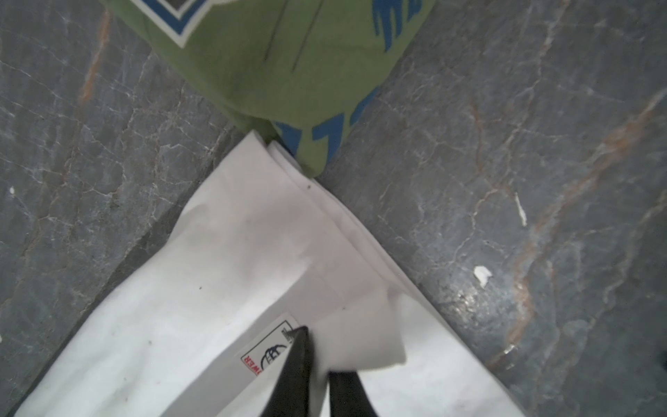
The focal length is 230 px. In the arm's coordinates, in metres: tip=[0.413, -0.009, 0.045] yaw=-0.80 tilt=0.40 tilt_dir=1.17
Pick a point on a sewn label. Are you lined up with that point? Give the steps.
Sewn label: at (266, 347)
Where the gripper would land: (325, 342)
Error right in the picture ≈ -0.037 m
Error up in the picture ≈ -0.024 m
Picture right, in the arm's axes = (cos(yaw), sin(yaw)) = (cos(-0.80), sin(-0.80)) = (0.697, -0.717)
Picture up, in the arm's axes = (-sin(yaw), cos(yaw)) = (0.717, 0.697)
Move = error right × picture right + error up × picture up = -0.037 × (0.697, -0.717) + (-0.024) × (0.717, 0.697) = (-0.043, 0.010) m
Target = tip + move = (0.413, -0.009) + (-0.043, 0.010) = (0.370, 0.001) m
Distance to move = √((-0.043)² + 0.010²) = 0.044 m
Lined up (within 0.02 m)? 0.044 ≥ 0.02, so no
